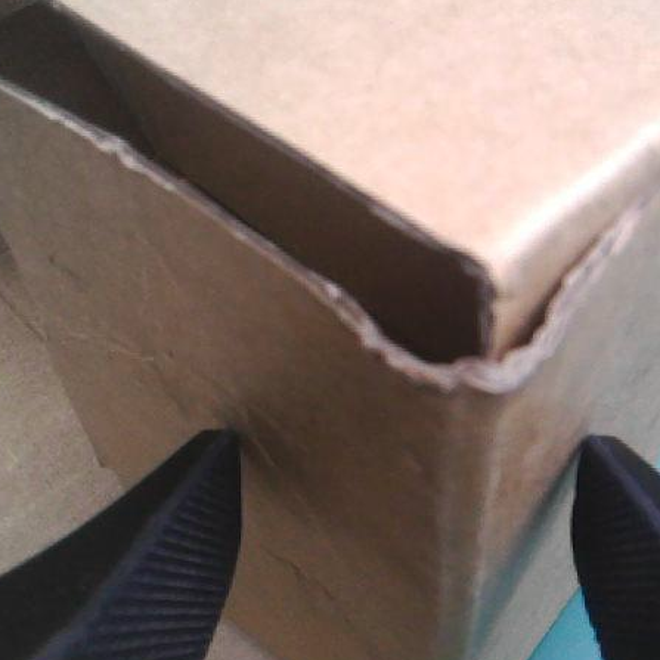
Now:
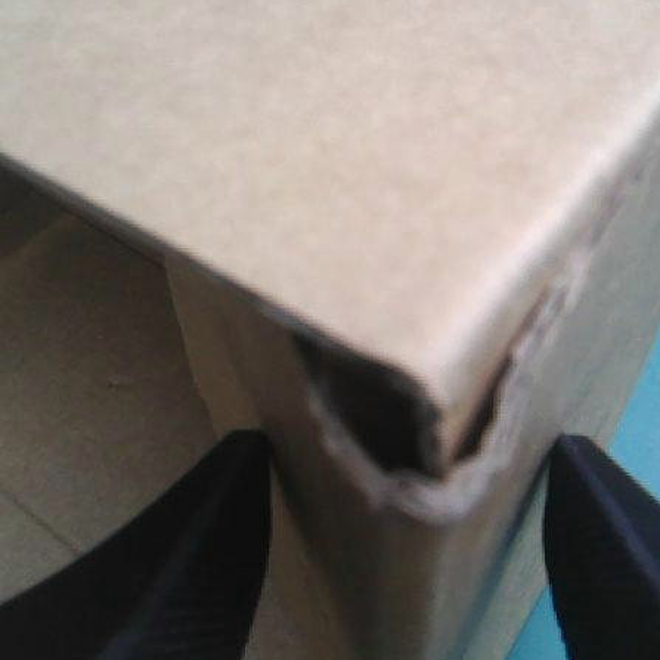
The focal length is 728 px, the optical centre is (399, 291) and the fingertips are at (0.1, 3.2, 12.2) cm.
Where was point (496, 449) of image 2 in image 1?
[545, 344]
